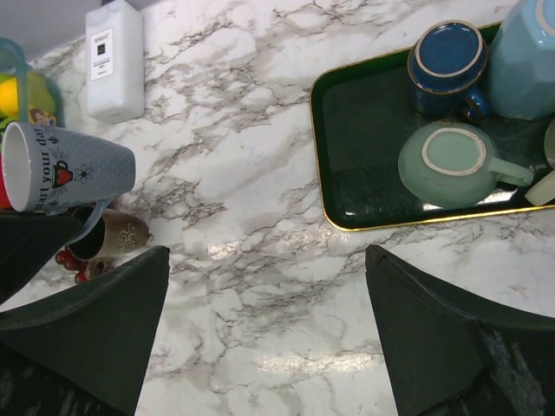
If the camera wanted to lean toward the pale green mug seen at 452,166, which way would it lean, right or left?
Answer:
right
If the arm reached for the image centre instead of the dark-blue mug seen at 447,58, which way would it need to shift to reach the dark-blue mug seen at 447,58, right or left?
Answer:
right
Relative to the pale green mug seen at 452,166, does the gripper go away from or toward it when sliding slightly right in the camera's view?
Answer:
toward
